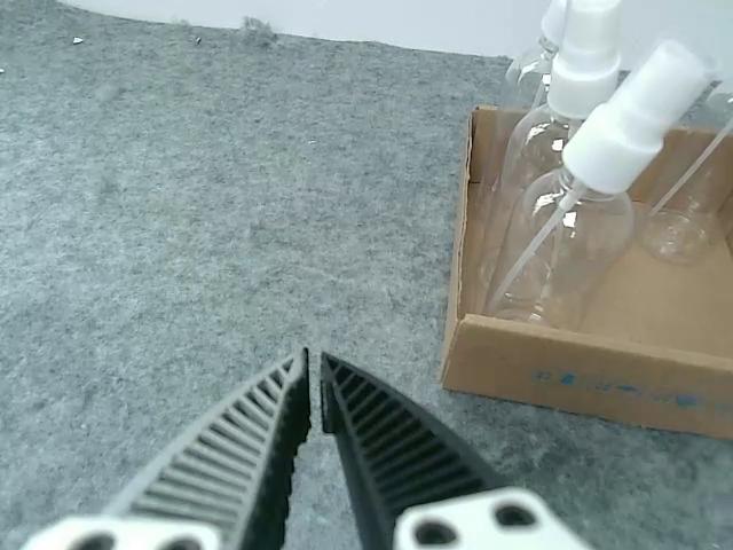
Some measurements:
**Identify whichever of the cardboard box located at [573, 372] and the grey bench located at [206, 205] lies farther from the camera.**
grey bench

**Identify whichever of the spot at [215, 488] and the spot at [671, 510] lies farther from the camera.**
spot at [671, 510]

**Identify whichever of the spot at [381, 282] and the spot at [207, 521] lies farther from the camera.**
spot at [381, 282]

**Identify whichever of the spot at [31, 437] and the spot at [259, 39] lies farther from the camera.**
spot at [259, 39]

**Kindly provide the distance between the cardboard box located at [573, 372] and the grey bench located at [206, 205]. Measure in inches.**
9.8

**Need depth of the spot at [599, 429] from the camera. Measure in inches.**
9.6

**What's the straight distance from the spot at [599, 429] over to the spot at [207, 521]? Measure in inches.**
8.4

